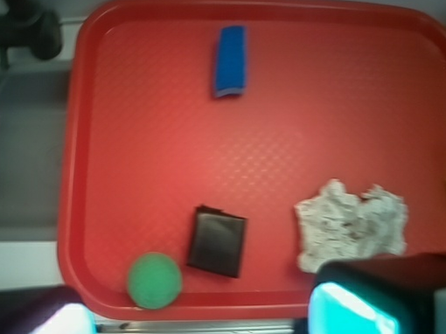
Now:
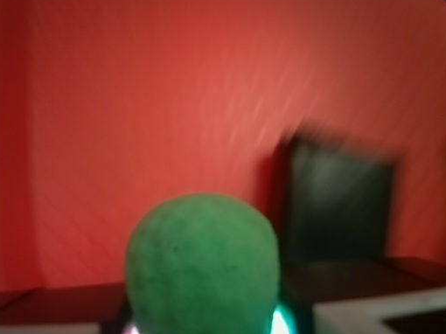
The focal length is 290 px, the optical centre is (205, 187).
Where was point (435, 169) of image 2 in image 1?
[281, 225]
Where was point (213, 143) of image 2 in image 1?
[169, 205]
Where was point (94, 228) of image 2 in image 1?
[111, 239]
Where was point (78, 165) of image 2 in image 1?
[107, 210]
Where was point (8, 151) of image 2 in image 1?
[77, 201]
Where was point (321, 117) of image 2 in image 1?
[222, 196]
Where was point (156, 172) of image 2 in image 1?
[142, 216]
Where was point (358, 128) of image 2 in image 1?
[240, 203]
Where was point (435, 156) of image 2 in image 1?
[282, 218]
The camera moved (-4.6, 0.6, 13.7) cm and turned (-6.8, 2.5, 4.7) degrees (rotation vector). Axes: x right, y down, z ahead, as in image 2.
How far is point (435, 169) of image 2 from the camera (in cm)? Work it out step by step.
In image 1: (281, 225)
Lens distortion: too large to triangulate
Depth ~ 12.3 cm
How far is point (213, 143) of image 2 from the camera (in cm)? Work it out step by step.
In image 1: (169, 205)
Lens distortion: small
Corrected for the turn = (169, 205) rotated by (6.8, -2.5, -4.7) degrees = (156, 174)
Shift in x = 156 - 213 = -57 px
Pixels from centre = 156 - 205 = -49 px
Depth = (focal length * move right - pixels from centre * move ahead) / shift = (290 * (-4.6) - (-49) * 13.7) / (-57) = (-1334 - (-671.3)) / (-57) = -662.7 / (-57) = 11.6 cm
